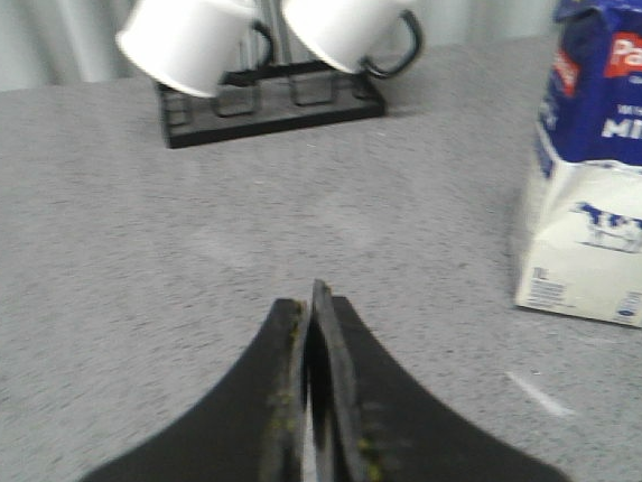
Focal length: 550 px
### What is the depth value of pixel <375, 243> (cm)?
41.7 cm

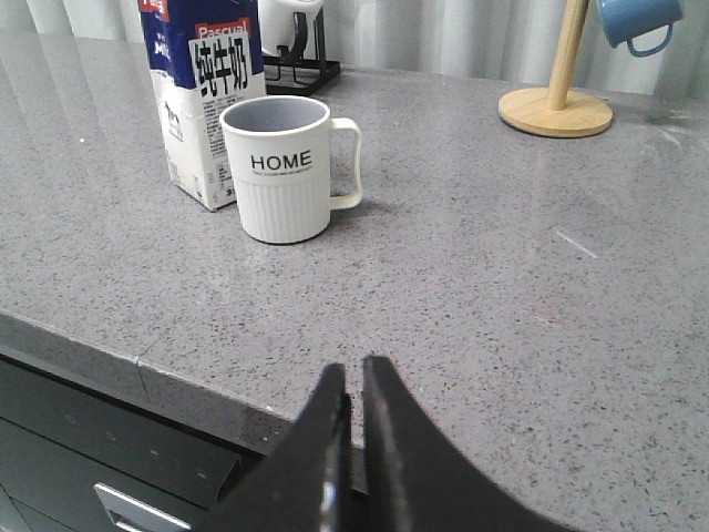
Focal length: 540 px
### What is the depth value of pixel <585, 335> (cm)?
32.3 cm

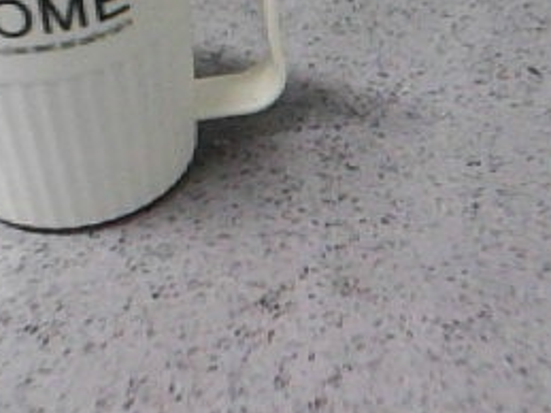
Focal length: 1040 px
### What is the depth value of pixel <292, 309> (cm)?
26.5 cm

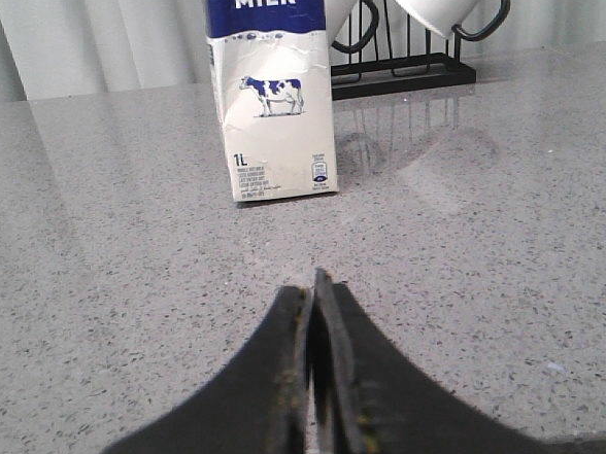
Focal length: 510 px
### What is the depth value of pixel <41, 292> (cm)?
28.5 cm

